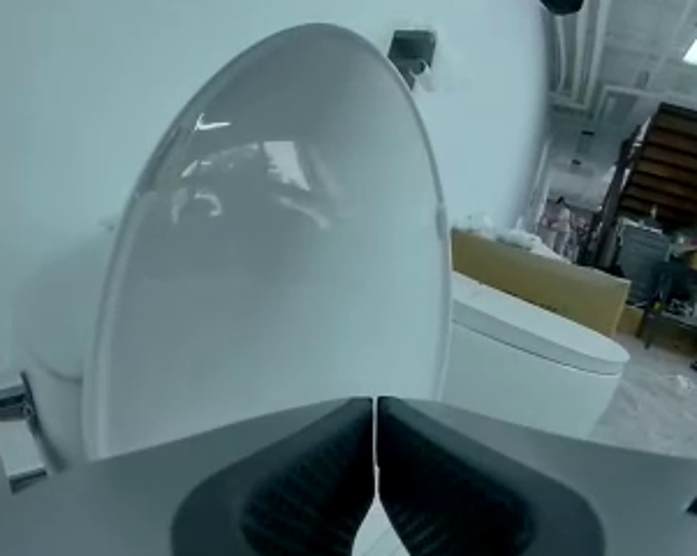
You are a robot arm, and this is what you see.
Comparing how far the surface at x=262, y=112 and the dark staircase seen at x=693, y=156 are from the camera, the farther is the dark staircase seen at x=693, y=156.
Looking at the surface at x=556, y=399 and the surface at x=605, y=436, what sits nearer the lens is the surface at x=556, y=399.
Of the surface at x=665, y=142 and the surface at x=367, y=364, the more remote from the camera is the surface at x=665, y=142.
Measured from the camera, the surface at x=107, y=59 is thirty-four centimetres away.
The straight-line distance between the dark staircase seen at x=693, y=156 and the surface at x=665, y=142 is forty-four centimetres.
